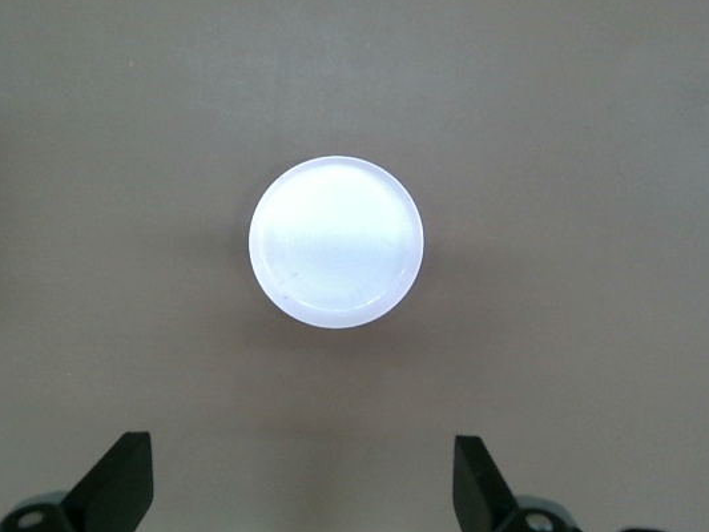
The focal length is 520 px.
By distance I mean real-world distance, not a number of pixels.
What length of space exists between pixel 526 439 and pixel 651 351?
0.578 feet

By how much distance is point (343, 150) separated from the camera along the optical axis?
1.787 ft

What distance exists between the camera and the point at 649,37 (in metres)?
0.537

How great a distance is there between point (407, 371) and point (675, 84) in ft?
1.386

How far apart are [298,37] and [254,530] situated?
566mm

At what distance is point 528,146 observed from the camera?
1.813ft

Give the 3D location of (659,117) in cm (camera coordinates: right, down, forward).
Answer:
(32.6, -15.9, 55.3)

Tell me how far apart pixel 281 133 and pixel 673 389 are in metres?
0.538

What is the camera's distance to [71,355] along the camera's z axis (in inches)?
22.50

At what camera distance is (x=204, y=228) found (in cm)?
55.3

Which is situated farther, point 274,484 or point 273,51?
point 274,484

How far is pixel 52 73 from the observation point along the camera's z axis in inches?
20.31

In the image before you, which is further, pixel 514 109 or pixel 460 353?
pixel 460 353

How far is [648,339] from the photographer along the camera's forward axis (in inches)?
23.55

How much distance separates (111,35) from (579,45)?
0.483m

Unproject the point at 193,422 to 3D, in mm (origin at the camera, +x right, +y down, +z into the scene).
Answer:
(-187, 181, 591)

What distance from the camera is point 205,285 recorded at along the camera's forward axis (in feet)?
1.850

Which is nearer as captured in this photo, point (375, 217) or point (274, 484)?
point (375, 217)

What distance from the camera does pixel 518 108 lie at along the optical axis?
0.545m

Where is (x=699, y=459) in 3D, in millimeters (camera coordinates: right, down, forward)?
(414, 233, 627)

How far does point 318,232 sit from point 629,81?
36.6 centimetres
